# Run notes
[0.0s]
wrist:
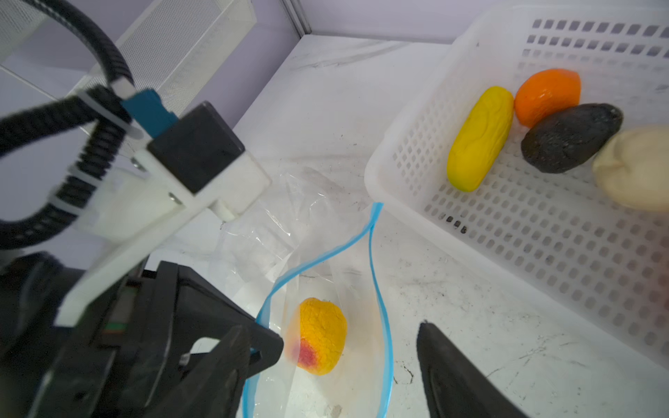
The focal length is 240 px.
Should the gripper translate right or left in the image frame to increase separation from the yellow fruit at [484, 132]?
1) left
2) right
1
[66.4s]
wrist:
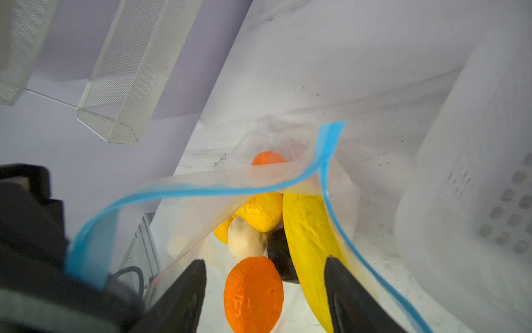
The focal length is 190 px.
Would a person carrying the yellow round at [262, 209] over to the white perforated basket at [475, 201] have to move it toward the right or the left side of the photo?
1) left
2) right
2
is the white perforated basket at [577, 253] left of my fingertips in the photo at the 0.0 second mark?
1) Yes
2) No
2
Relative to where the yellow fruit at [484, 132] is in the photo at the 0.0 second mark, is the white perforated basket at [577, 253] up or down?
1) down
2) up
1
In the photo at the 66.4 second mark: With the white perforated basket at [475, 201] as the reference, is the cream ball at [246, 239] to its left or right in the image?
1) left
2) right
1
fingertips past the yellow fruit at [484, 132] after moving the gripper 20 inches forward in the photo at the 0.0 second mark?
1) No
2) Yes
2
